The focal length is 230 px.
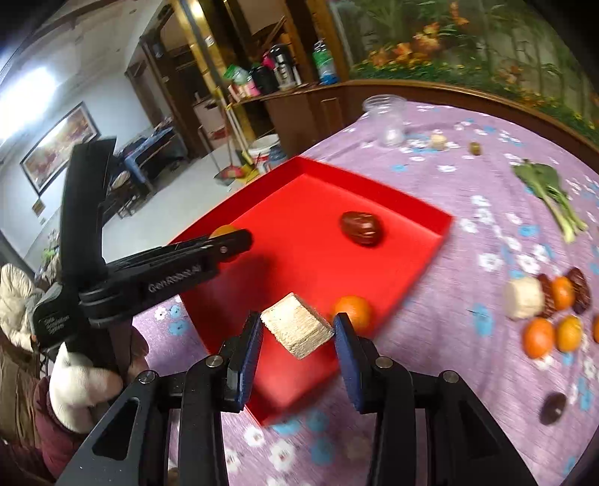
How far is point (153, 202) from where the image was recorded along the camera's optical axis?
2.698 metres

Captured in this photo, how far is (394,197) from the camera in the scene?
225 mm

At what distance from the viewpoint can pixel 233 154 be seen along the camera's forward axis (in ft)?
7.183

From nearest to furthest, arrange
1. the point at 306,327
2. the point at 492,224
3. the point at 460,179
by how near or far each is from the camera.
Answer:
the point at 306,327, the point at 492,224, the point at 460,179

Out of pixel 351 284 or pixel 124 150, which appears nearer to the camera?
pixel 351 284

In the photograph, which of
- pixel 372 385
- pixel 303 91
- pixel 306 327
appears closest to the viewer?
pixel 372 385

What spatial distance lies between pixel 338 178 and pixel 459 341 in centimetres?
23.3

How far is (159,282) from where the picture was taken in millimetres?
107

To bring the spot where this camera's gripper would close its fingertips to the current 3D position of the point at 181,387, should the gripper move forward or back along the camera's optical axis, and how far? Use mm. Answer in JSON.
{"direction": "back", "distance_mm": 64}

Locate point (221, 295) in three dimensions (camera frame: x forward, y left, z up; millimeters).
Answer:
(229, 77, -39)

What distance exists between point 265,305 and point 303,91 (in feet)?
4.737

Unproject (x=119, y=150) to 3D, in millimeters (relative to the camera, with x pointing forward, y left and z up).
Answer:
(3100, 3416, 2094)

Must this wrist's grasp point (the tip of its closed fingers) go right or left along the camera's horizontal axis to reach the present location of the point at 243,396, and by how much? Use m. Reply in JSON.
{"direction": "left", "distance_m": 0.019}

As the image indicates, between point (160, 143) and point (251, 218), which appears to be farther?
point (160, 143)

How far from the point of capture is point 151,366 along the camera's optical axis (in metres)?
0.193

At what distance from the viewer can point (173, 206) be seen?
7.573 ft

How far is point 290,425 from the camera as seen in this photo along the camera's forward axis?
13.6 cm

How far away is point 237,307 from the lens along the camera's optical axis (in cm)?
21.4

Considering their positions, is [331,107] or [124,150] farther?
[124,150]

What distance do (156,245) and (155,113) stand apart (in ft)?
11.215

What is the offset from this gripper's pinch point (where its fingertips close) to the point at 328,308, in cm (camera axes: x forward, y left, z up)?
(6.2, -2.6, -0.6)

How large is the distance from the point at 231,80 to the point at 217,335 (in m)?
2.026

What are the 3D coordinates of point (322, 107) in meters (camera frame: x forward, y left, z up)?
(1.237, -0.167, 0.967)

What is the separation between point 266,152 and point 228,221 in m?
1.613

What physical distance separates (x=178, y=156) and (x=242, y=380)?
4.275 m

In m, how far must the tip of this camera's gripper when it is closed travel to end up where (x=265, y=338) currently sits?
0.072

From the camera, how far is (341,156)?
364 mm
